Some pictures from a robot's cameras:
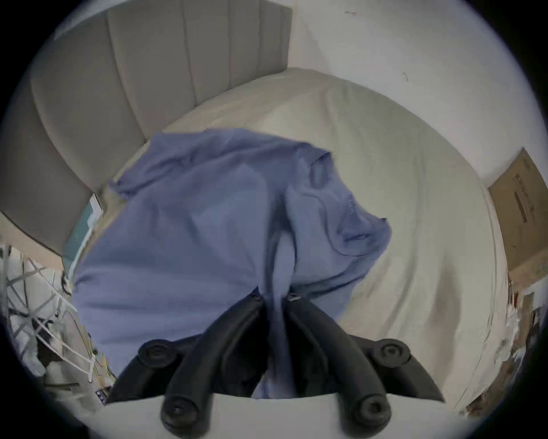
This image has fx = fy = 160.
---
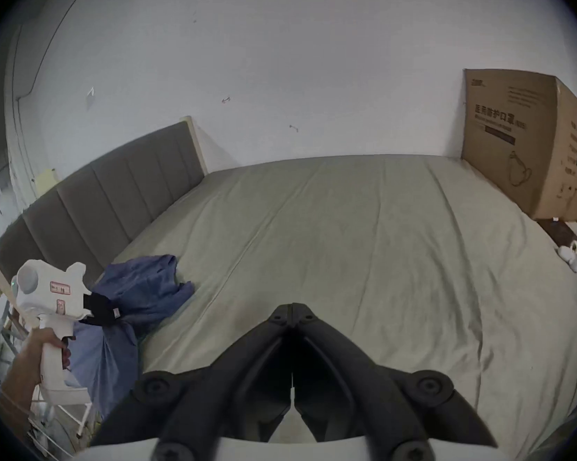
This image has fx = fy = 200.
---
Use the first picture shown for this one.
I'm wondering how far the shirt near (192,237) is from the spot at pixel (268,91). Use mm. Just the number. 435
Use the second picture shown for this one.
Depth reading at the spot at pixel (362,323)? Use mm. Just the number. 271
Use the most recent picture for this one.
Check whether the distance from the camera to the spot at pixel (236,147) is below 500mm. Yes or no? no
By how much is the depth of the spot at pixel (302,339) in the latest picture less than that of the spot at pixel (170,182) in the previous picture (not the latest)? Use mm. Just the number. 108
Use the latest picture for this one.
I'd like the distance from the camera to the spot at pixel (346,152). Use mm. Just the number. 928
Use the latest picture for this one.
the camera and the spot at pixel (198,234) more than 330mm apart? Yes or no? yes
